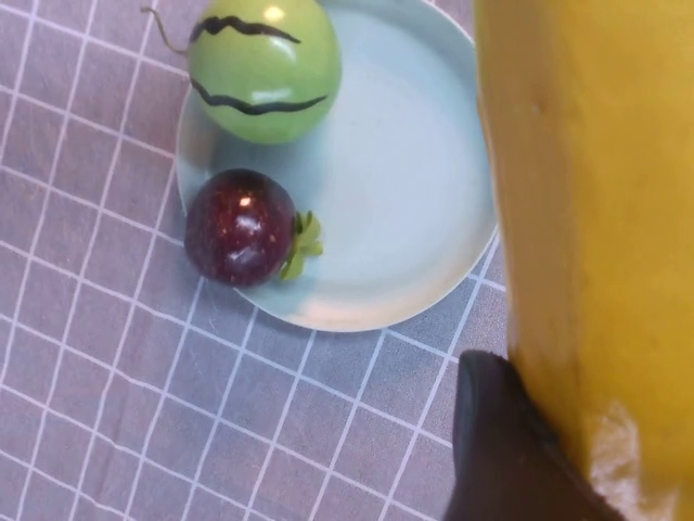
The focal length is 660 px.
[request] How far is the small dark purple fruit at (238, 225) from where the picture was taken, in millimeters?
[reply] It's about 329mm away.
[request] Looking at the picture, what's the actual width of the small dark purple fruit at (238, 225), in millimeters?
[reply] That'd be about 56mm.
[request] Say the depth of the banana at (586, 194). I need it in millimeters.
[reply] 80mm from the camera.
